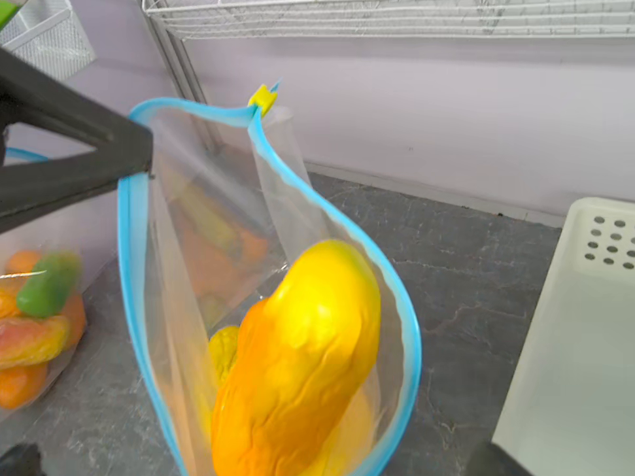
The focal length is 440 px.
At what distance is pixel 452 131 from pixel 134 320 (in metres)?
0.475

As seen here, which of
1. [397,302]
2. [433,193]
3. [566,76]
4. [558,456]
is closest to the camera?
[397,302]

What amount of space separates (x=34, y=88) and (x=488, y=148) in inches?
19.63

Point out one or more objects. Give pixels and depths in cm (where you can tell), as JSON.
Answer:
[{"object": "zip bag", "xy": [197, 221]}, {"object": "mango", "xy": [297, 371], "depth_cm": 17.1}]

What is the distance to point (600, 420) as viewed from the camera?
396 millimetres

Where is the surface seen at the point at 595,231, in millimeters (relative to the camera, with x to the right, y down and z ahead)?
(245, -7, 443)

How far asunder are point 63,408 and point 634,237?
2.017ft

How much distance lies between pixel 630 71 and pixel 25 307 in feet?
2.131

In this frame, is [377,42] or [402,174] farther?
[402,174]

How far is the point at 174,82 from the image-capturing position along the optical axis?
72.7 cm

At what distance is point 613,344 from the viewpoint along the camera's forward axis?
43.3cm

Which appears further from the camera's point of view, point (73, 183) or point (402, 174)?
point (402, 174)

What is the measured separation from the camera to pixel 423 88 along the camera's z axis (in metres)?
0.534

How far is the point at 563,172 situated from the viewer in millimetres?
515

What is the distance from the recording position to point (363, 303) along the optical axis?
0.565 ft

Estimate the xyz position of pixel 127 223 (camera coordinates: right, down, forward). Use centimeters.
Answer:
(-6.9, -0.5, 15.1)

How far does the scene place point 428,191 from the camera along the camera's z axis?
62.9cm

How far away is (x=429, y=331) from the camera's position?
1.575ft
